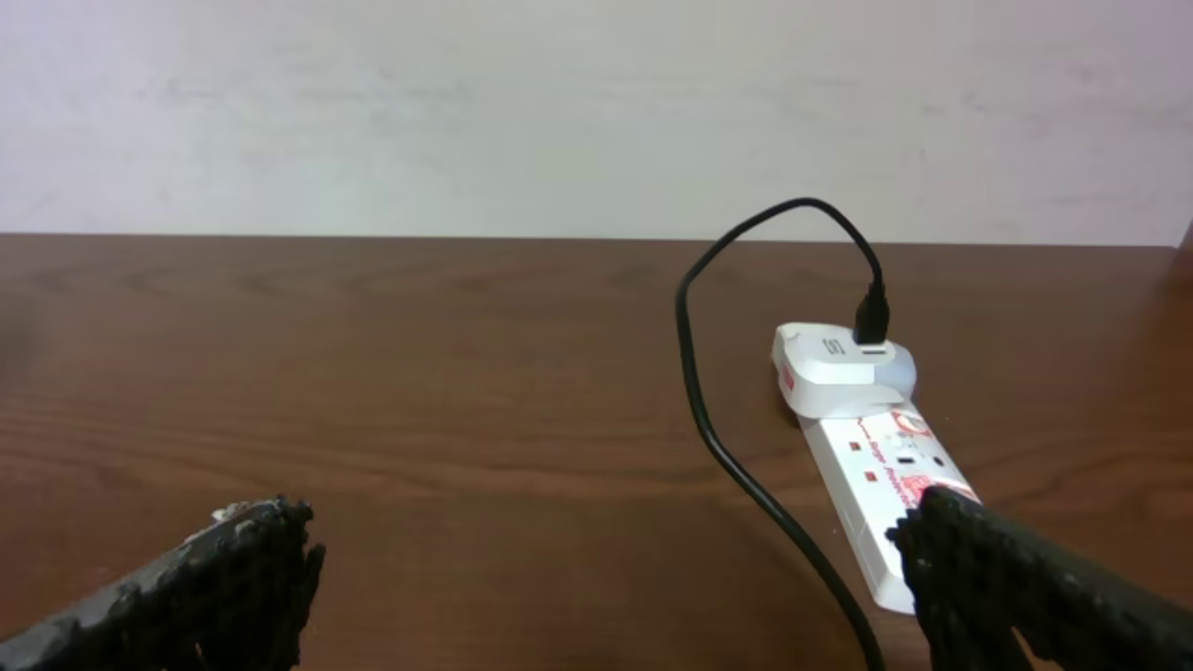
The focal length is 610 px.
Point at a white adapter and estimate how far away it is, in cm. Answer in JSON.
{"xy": [847, 381], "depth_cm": 32.8}
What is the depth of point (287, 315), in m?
0.492
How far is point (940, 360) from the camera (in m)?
0.436
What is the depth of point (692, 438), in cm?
36.2
